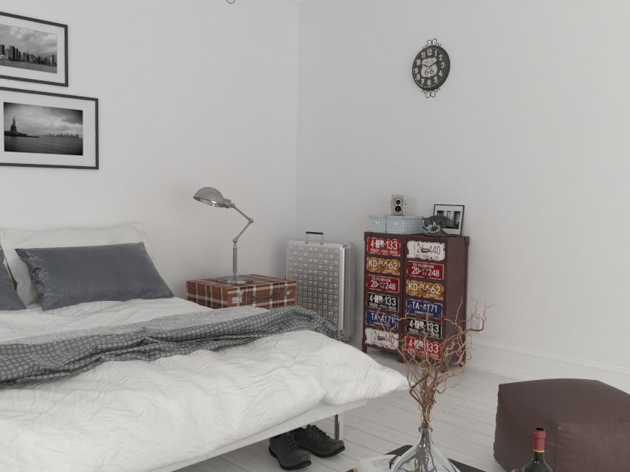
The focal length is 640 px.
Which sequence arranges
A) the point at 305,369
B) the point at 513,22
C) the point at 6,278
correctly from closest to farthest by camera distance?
the point at 305,369, the point at 6,278, the point at 513,22

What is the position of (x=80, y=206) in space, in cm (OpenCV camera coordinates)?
(-159, -20, 441)

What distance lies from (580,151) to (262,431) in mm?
2671

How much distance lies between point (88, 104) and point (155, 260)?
3.99 ft

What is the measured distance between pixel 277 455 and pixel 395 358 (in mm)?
2014

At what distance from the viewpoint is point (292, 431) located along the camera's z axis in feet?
10.1

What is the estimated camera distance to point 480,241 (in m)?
4.49

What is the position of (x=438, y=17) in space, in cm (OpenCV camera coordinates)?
(90, -160, 466)

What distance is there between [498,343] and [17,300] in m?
3.03

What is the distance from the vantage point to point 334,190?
17.9 feet

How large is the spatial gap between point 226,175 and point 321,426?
8.24 feet

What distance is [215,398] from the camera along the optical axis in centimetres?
244

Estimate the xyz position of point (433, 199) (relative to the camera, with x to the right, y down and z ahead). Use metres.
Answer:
(0.88, -0.27, 4.75)

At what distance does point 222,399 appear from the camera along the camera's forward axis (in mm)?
2466

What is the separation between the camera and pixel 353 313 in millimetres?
5246

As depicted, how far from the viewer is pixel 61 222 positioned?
14.2 feet

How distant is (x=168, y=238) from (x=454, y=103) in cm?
235

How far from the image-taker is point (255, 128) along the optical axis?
5.44 m

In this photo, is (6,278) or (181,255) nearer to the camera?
(6,278)

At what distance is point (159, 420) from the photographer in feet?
7.39

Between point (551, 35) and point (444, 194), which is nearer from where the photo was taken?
point (551, 35)

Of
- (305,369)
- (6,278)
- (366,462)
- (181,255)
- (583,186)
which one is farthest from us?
(181,255)
